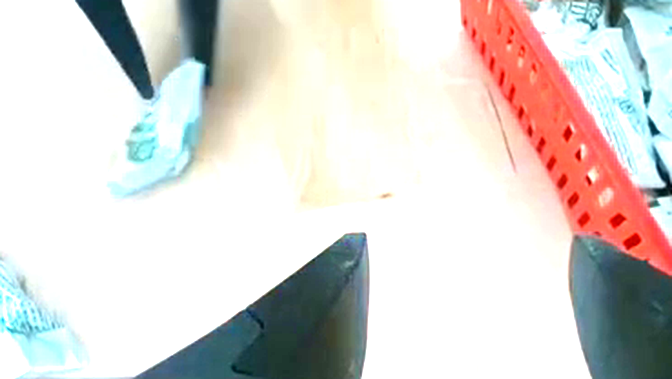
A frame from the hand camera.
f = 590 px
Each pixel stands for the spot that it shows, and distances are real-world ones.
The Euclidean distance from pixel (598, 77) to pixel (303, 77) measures 10.2 centimeters.
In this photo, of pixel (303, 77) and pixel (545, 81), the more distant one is pixel (303, 77).
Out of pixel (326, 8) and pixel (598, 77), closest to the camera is pixel (598, 77).
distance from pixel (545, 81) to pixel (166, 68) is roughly 13.2 centimeters
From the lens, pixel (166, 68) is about 21.6 centimeters away.
